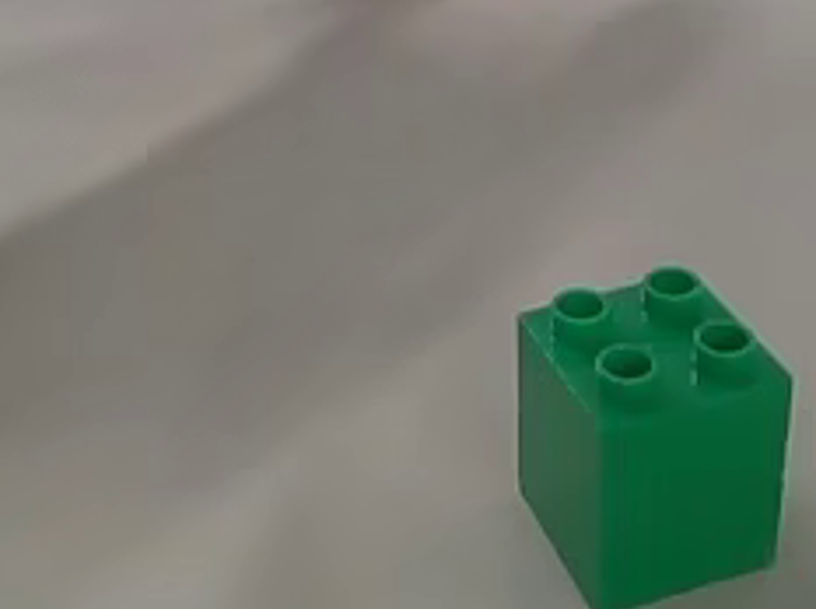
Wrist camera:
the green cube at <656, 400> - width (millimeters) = 42
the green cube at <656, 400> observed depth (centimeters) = 19.8
